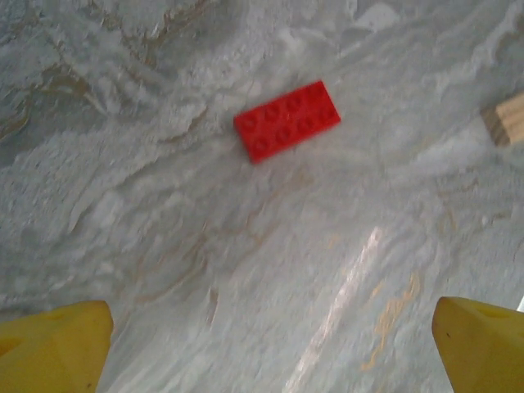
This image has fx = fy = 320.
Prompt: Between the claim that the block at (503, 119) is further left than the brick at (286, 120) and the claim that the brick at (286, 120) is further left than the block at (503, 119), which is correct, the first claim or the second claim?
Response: the second claim

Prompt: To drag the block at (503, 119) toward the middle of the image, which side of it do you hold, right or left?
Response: left

